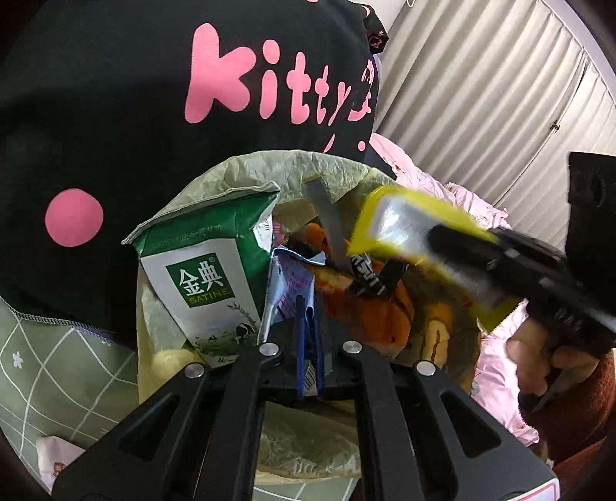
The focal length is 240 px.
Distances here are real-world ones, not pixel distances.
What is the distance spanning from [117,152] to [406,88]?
1880 mm

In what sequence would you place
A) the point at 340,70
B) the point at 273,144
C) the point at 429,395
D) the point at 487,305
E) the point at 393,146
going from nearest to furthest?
1. the point at 429,395
2. the point at 487,305
3. the point at 273,144
4. the point at 340,70
5. the point at 393,146

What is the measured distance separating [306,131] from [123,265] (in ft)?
0.69

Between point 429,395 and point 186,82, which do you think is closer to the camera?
point 429,395

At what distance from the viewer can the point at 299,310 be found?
102 mm

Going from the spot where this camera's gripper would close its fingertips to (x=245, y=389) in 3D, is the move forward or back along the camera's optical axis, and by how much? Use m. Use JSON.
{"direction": "back", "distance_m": 0.070}

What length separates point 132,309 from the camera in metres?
0.13

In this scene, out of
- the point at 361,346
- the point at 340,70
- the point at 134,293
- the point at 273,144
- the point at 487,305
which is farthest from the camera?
the point at 340,70

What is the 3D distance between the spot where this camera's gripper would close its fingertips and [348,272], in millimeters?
37

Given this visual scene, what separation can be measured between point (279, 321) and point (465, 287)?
9.6 centimetres

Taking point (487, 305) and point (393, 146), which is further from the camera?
point (393, 146)

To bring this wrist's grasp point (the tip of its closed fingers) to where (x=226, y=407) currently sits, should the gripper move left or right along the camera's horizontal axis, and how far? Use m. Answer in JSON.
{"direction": "left", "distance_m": 0.022}

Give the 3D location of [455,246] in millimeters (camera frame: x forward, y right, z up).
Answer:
(102, 76, 2)

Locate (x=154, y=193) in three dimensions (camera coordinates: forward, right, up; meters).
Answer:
(0.111, -0.085, 0.031)

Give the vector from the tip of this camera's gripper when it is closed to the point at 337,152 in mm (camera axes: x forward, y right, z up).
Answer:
(402, 75, 269)

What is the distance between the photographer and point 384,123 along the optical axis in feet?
5.22

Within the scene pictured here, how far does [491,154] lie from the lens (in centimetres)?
133.7

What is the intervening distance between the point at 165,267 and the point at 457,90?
1949 mm

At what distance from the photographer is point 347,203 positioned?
0.534ft

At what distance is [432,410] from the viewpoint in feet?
0.15

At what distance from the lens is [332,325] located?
0.10 meters

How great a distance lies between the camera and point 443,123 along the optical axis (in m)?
1.38

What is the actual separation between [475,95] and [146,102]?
1.97 metres

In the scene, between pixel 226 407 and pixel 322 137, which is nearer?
pixel 226 407

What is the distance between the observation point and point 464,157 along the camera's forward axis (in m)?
1.48

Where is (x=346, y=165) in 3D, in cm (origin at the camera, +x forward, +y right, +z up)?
(15.5, 2.8, 5.8)

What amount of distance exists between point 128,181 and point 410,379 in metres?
0.15
